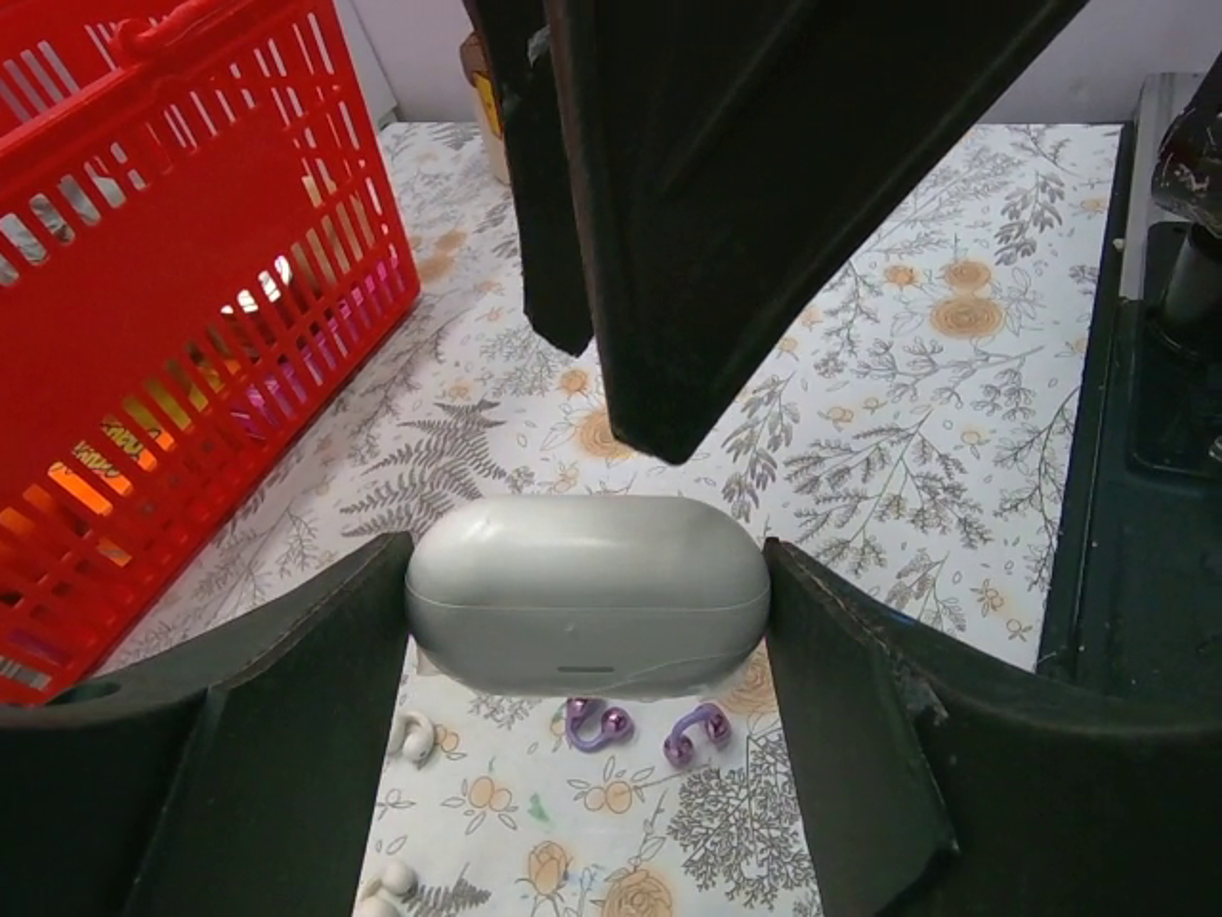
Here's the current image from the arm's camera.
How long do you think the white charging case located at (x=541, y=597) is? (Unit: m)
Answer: around 0.063 m
